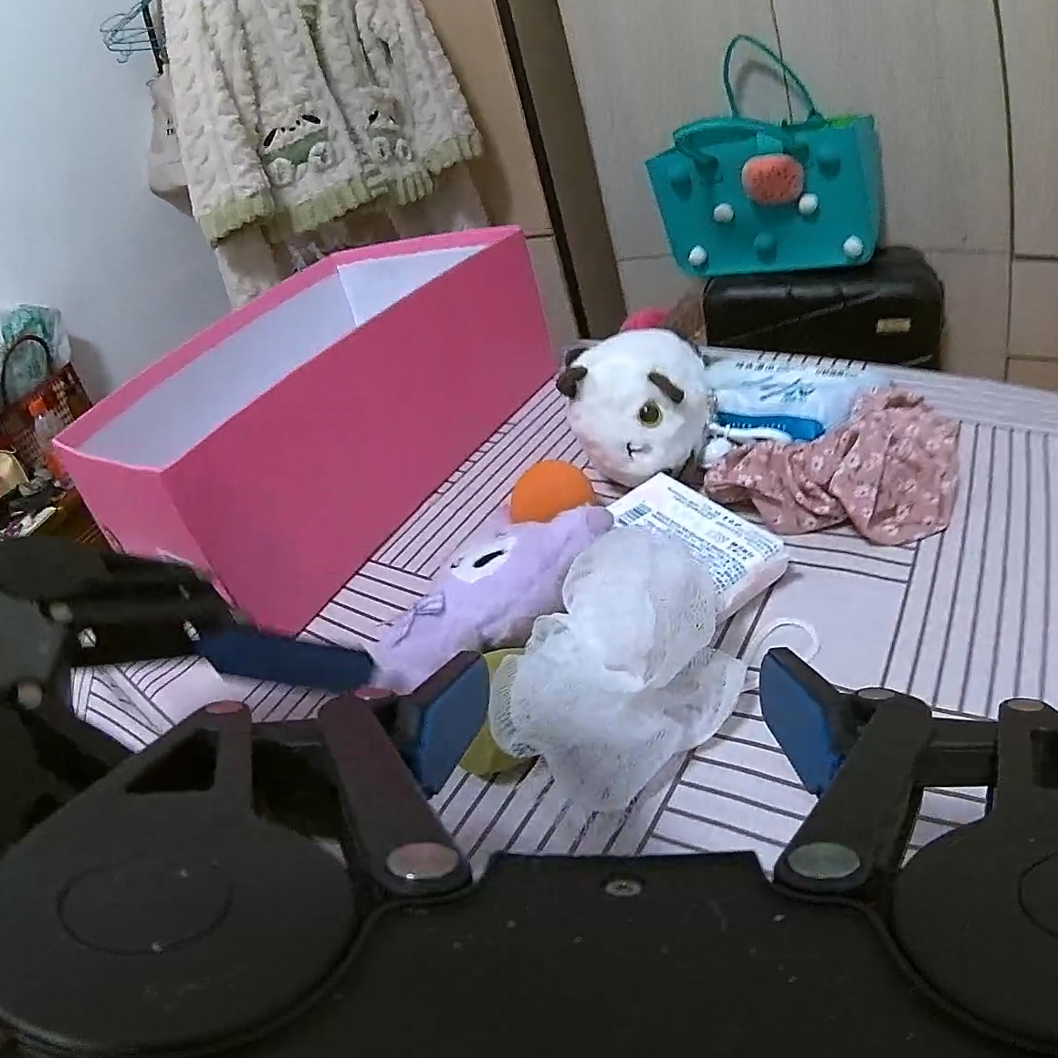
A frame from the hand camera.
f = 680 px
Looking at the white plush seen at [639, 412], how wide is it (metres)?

0.070m

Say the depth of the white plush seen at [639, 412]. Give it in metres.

0.309m

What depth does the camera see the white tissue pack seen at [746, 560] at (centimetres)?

26.3cm

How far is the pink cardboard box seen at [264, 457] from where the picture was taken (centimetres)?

27.7cm

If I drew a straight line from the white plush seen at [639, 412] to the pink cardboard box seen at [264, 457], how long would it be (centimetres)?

17.3cm

